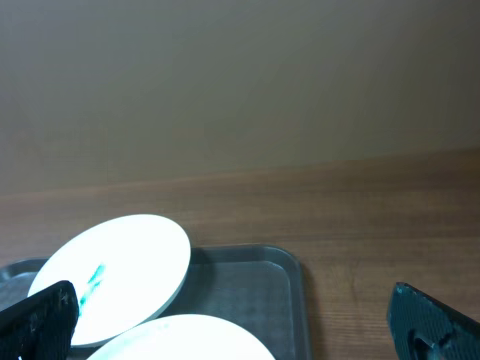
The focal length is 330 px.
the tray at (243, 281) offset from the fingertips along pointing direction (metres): 0.209
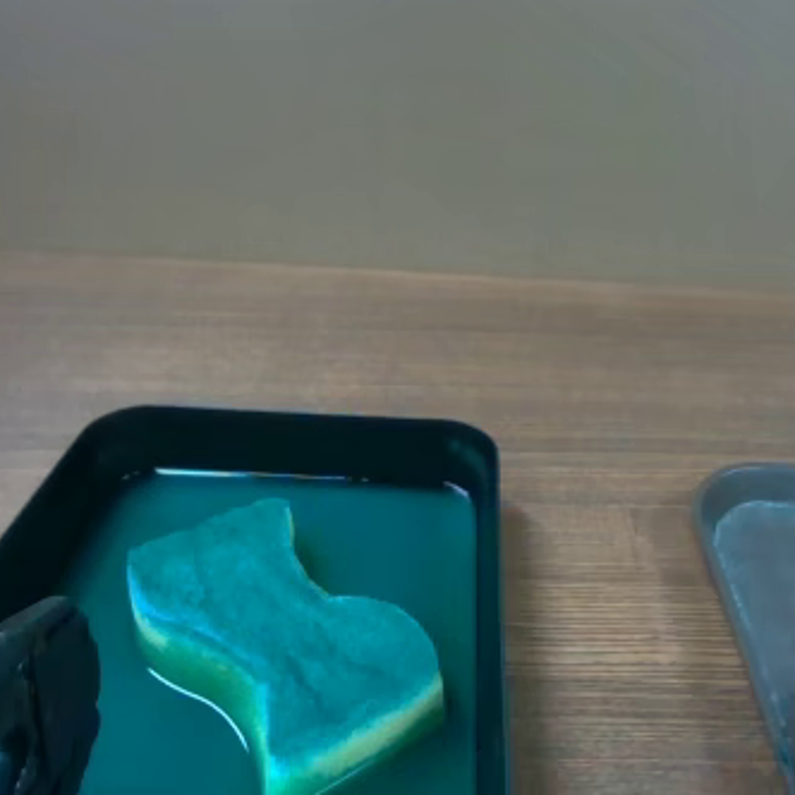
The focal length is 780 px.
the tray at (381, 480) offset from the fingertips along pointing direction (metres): 0.246
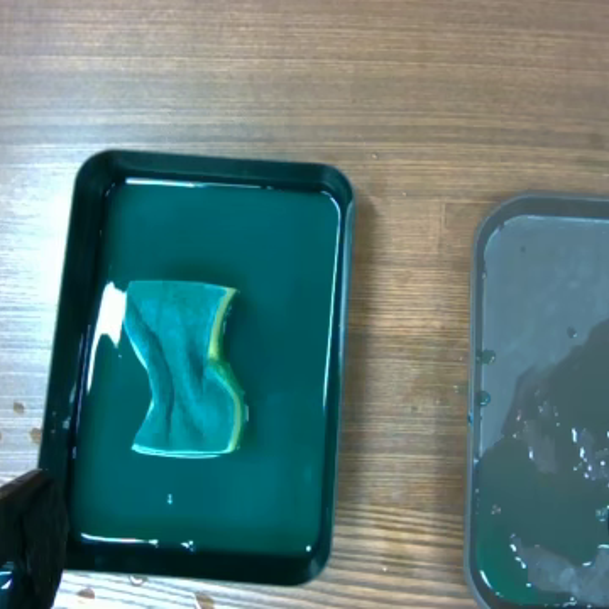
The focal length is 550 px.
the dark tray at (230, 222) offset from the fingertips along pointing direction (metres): 0.315
